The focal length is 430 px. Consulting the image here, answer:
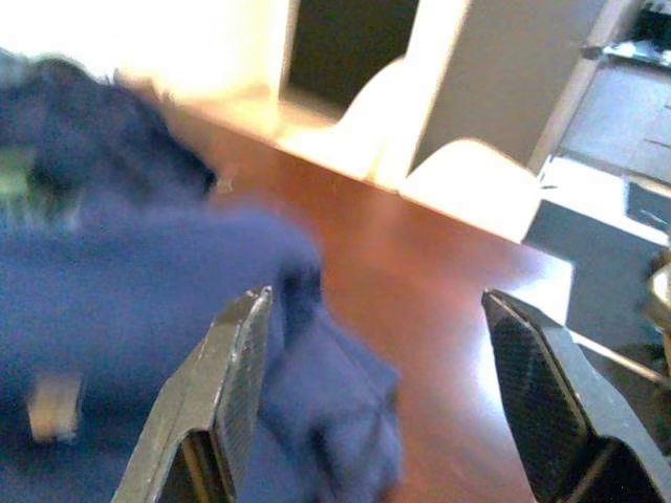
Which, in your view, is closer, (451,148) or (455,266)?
(455,266)

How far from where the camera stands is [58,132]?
0.949 ft

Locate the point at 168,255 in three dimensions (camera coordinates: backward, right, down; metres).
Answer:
(-0.158, -0.063, 0.004)

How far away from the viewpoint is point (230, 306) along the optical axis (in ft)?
0.321

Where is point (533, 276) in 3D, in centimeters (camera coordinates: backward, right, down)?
(-45.7, 21.1, 3.5)

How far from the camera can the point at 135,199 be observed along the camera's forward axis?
1.085ft

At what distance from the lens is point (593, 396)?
71mm

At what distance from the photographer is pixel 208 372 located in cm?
7.7

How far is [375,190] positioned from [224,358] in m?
0.486

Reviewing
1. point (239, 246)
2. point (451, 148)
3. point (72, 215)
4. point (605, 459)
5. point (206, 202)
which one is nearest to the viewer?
point (605, 459)

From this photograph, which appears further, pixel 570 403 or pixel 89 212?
pixel 89 212

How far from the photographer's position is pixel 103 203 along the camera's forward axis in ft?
1.005

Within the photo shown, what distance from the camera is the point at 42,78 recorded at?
304mm

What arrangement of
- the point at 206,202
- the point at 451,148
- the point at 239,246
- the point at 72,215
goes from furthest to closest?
the point at 451,148 → the point at 206,202 → the point at 72,215 → the point at 239,246

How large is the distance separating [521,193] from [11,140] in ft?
2.034

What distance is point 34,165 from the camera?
0.918 ft

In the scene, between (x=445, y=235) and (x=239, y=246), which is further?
(x=445, y=235)

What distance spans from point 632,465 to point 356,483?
0.145 m

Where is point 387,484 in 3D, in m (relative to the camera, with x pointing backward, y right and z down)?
(-0.205, 0.024, 0.117)

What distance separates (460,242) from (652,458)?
43.7 centimetres

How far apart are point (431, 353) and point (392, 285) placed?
8.2cm

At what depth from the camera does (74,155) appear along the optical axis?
29.4 centimetres

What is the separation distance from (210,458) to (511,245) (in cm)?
49.0
